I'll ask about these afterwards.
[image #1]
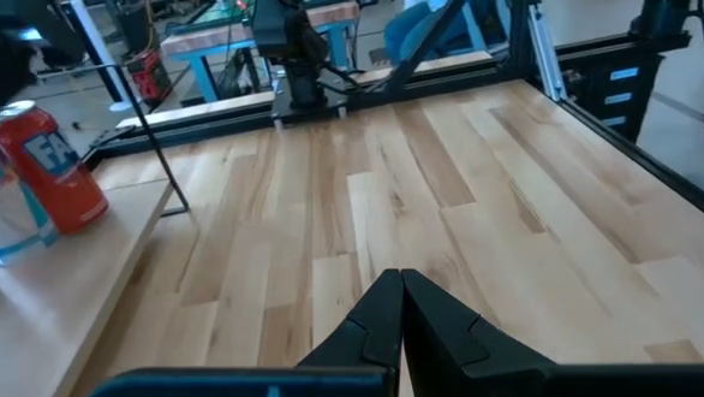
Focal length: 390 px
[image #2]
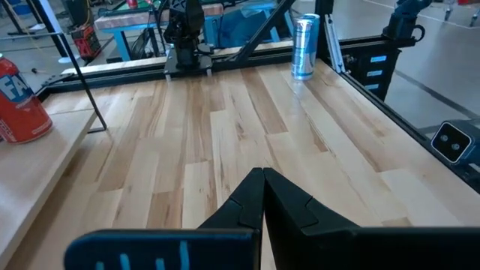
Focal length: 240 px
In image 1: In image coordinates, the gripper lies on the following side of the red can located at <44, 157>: right.
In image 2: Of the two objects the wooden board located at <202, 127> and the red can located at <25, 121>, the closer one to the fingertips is the wooden board.
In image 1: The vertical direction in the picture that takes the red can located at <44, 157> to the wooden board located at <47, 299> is down.
